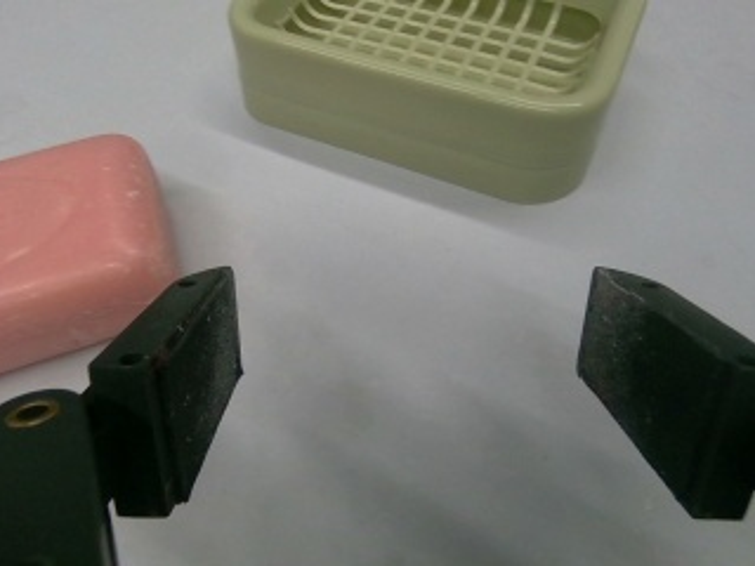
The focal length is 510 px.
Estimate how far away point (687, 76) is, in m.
0.187
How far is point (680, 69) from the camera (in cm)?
19.0
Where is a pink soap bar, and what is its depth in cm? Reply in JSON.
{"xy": [22, 260], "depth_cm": 11.7}
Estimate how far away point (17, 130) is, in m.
0.184
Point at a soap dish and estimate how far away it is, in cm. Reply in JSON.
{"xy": [456, 88], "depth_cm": 13.7}
